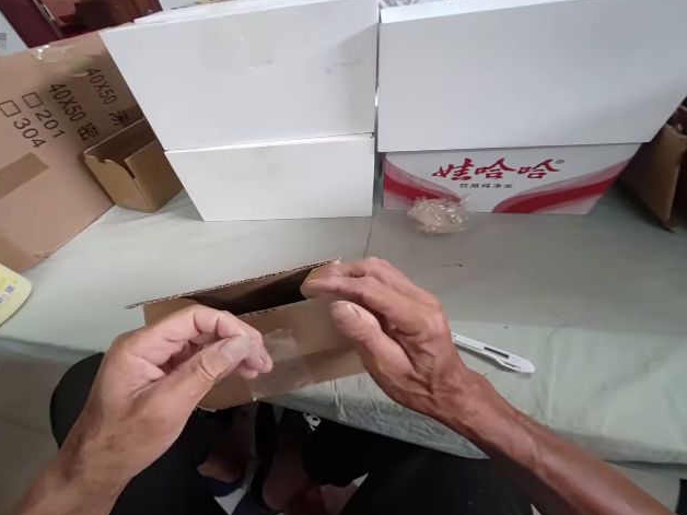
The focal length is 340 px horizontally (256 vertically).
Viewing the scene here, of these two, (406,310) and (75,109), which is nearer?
(406,310)

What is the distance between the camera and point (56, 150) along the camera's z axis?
0.546 metres

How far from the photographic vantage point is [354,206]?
0.654m

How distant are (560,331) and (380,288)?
385mm

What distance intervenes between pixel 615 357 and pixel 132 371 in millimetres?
536

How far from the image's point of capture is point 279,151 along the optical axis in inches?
20.52

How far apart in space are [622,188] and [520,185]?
19.9 cm

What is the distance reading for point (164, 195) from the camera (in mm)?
737

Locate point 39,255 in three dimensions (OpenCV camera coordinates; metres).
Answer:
(-0.598, 0.001, 0.602)

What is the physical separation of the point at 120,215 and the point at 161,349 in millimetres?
677

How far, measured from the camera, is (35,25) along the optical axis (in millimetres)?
1316

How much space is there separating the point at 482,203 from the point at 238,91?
1.579 ft

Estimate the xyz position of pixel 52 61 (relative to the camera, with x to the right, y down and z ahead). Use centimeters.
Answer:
(-49.4, -43.6, 44.9)

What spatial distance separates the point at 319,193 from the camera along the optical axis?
61.6cm

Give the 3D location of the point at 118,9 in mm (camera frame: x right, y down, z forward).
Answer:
(-3095, -4538, 3645)

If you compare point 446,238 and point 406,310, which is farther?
point 446,238

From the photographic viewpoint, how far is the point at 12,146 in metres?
0.467

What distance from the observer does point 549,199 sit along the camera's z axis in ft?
2.060

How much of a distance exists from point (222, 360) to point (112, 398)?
0.059 metres

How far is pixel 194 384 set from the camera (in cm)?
19.3
